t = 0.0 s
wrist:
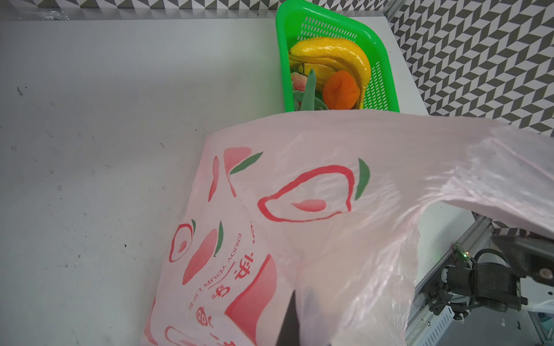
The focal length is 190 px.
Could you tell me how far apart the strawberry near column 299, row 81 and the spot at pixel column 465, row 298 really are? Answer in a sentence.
The strawberry near column 299, row 81 and the spot at pixel column 465, row 298 are 57.5cm apart.
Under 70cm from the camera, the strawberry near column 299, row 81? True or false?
True
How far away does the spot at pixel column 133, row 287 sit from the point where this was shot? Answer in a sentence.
The spot at pixel column 133, row 287 appears at a camera distance of 27.6cm.
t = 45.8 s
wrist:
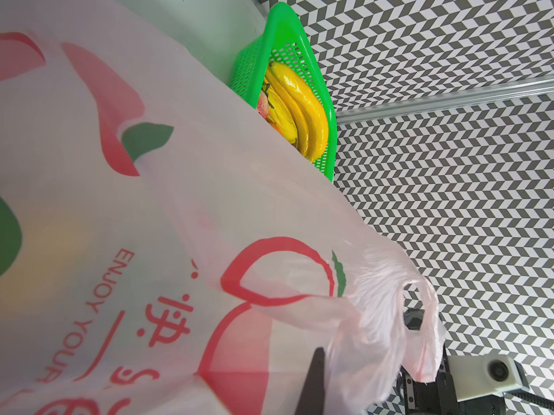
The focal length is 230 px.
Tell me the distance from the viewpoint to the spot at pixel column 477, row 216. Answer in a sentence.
In this image, the depth of the spot at pixel column 477, row 216 is roughly 63.1cm.
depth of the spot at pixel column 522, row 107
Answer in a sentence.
The spot at pixel column 522, row 107 appears at a camera distance of 59.1cm.
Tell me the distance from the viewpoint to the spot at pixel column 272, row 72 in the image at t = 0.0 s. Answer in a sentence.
The distance between the lens and the spot at pixel column 272, row 72 in the image at t = 0.0 s is 44.8cm.
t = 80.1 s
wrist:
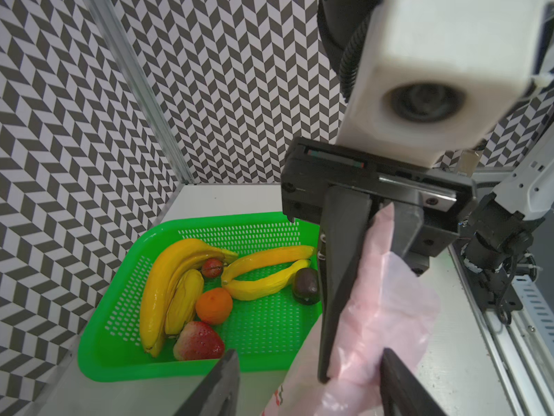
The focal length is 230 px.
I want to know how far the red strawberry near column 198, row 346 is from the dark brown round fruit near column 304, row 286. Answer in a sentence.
The red strawberry near column 198, row 346 and the dark brown round fruit near column 304, row 286 sit about 18.4cm from each other.
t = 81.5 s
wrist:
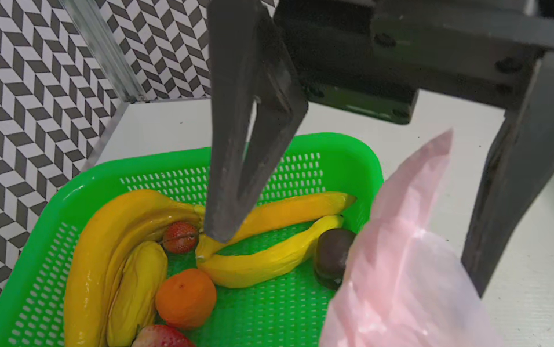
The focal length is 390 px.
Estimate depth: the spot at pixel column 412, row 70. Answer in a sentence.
Seen from the camera, the spot at pixel column 412, row 70 lies at a depth of 13.1cm.
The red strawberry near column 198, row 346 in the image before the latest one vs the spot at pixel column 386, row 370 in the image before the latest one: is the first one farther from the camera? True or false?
True
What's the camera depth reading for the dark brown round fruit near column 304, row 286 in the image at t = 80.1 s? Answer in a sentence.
The camera depth at the dark brown round fruit near column 304, row 286 in the image at t = 80.1 s is 39.1cm.
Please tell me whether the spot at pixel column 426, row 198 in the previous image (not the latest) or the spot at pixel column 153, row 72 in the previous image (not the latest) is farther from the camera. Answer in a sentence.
Comparing the spot at pixel column 153, row 72 in the previous image (not the latest) and the spot at pixel column 426, row 198 in the previous image (not the latest), the more distant object is the spot at pixel column 153, row 72 in the previous image (not the latest).
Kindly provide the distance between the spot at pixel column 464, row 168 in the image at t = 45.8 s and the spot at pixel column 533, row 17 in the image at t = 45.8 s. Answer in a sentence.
Between the spot at pixel column 464, row 168 in the image at t = 45.8 s and the spot at pixel column 533, row 17 in the image at t = 45.8 s, the distance is 35.4cm.
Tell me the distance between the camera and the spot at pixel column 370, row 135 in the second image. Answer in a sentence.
From the lens, the spot at pixel column 370, row 135 in the second image is about 83.8cm away.
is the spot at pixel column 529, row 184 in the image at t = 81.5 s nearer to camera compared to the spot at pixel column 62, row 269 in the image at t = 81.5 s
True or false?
True
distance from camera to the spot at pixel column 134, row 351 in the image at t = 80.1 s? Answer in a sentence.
The range from the camera to the spot at pixel column 134, row 351 in the image at t = 80.1 s is 37.8cm.
